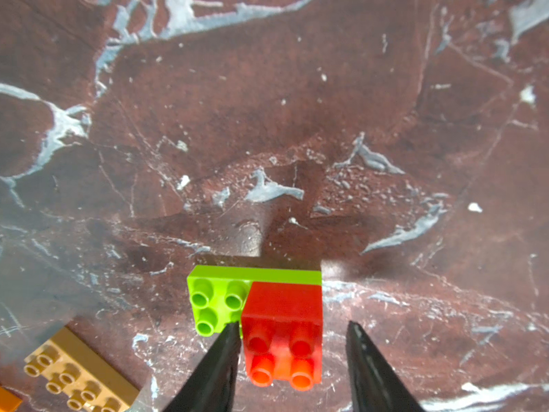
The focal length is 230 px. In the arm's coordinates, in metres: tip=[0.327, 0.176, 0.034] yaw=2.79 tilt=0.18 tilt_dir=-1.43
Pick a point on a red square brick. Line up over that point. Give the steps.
Red square brick: pixel (283, 335)
Spot straight below the gripper: (293, 334)
Offset right in the image ≈ -0.004 m
Offset up in the image ≈ 0.004 m
Image right, in the arm's axes = (cos(yaw), sin(yaw)) = (cos(2.79), sin(2.79)) = (-0.939, 0.344)
Image up, in the arm's axes = (-sin(yaw), cos(yaw)) = (-0.344, -0.939)
Move = offset right × image right + offset up × image up = -0.004 × (-0.939, 0.344) + 0.004 × (-0.344, -0.939) = (0.002, -0.005) m
Target = tip + move = (0.327, 0.176) + (0.002, -0.005) = (0.329, 0.171) m
Length of the move = √(0.002² + (-0.005)²) = 0.005 m
Already lined up (within 0.02 m)? 0.005 < 0.02, so yes
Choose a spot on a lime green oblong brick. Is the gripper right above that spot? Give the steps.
Lime green oblong brick: pixel (217, 296)
Spot straight below the gripper: (293, 334)
Offset right in the image ≈ -0.036 m
Offset up in the image ≈ 0.007 m
Image right, in the arm's axes = (cos(yaw), sin(yaw)) = (cos(2.79), sin(2.79)) = (-0.939, 0.344)
Image up, in the arm's axes = (-sin(yaw), cos(yaw)) = (-0.344, -0.939)
Move = offset right × image right + offset up × image up = -0.036 × (-0.939, 0.344) + 0.007 × (-0.344, -0.939) = (0.031, -0.019) m
Target = tip + move = (0.327, 0.176) + (0.031, -0.019) = (0.358, 0.157) m
Length of the move = √(0.031² + (-0.019)²) = 0.036 m
Lined up (within 0.02 m)? 0.036 ≥ 0.02, so no
